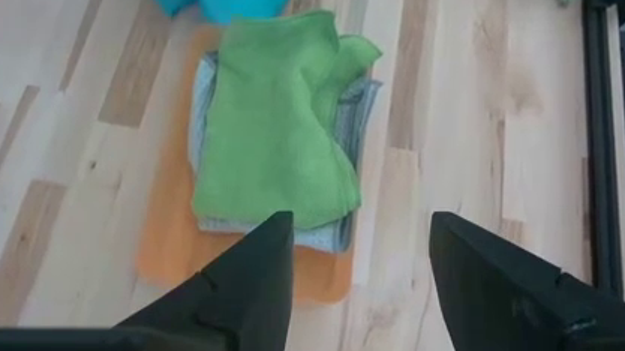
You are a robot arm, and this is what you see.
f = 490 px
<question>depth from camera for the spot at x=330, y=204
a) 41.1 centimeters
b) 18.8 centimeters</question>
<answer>a</answer>
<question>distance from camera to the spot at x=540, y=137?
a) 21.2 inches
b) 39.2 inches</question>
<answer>a</answer>
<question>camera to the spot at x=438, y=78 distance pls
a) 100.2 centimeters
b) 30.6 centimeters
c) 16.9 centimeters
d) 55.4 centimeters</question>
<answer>d</answer>
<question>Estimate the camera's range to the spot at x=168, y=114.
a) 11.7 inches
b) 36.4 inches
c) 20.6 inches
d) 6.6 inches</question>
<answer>c</answer>
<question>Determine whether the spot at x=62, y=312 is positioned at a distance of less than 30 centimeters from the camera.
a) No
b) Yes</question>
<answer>a</answer>
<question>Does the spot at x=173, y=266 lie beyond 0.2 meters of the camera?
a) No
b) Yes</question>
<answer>b</answer>
